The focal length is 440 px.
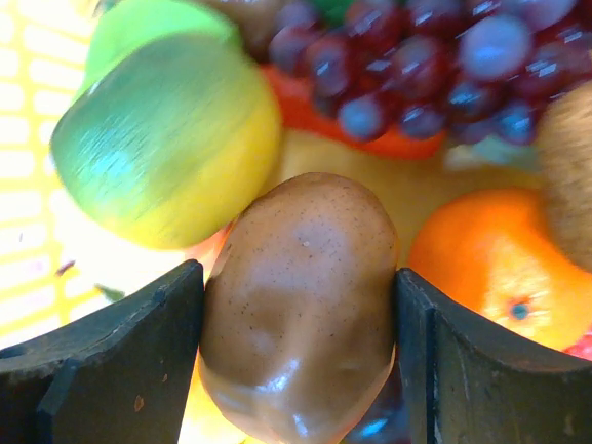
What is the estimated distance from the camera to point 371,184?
0.218 metres

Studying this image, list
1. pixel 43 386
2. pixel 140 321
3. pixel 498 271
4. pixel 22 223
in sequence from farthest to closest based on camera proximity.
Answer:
pixel 22 223
pixel 498 271
pixel 140 321
pixel 43 386

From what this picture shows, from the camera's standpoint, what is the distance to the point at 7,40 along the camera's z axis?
0.194m

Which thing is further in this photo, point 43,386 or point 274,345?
point 274,345

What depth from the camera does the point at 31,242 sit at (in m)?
0.203

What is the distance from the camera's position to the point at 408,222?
216 millimetres

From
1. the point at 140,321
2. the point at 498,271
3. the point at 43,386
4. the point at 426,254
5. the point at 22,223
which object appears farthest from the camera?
the point at 22,223

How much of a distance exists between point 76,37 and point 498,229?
8.65 inches

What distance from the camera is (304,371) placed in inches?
4.72

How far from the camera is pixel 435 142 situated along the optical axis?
0.608 ft

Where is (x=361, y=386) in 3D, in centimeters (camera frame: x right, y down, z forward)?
(1.9, 4.8, 12.9)

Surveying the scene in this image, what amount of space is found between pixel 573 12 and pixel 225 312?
0.146 metres

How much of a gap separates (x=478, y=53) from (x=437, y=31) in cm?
2.5

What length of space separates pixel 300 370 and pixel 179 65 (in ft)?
0.322

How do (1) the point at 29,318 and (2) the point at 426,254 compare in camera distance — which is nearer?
(2) the point at 426,254

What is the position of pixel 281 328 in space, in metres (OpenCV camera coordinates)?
(-0.004, 0.029, 0.122)

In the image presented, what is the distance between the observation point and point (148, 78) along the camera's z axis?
0.443 feet

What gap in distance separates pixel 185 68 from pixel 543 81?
114 mm

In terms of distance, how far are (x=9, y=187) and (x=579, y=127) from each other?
0.713 feet

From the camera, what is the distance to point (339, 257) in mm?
125

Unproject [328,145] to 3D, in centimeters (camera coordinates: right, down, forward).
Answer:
(1.6, -3.7, 20.9)

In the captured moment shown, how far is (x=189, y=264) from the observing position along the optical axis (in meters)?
0.142
